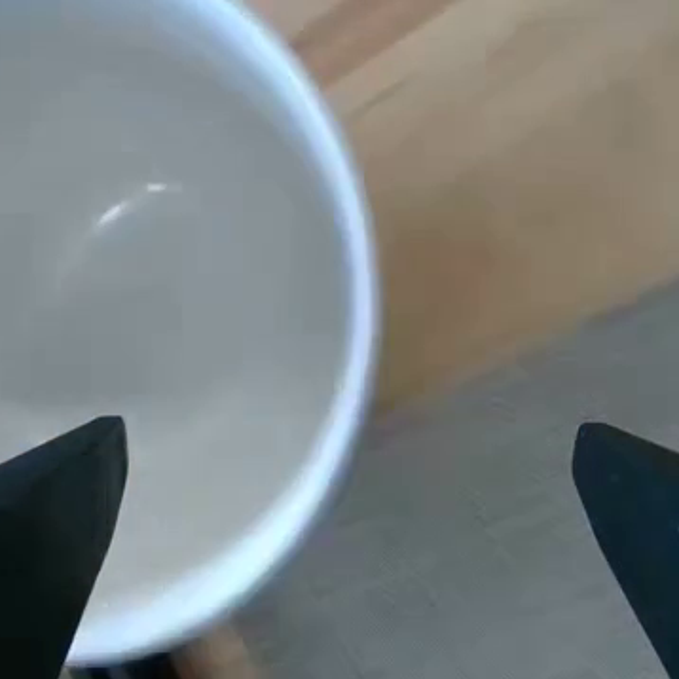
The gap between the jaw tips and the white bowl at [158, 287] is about 5.2 in.
